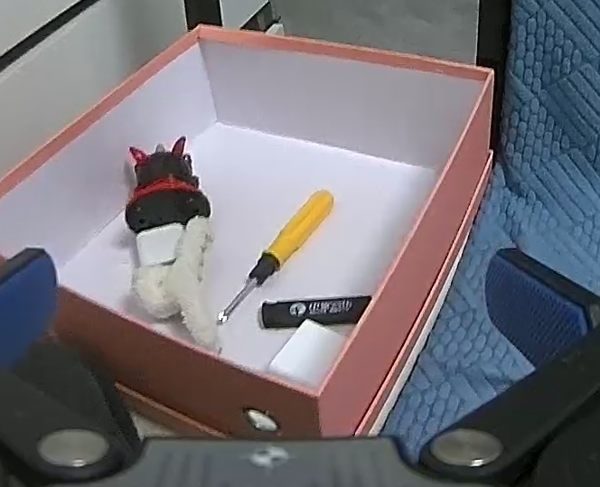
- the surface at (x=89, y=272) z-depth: 57.1 cm.
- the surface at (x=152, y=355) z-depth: 38.9 cm.
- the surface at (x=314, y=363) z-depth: 45.0 cm.
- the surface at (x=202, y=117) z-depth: 69.8 cm.
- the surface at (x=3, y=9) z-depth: 61.5 cm.
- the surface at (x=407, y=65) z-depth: 56.3 cm.
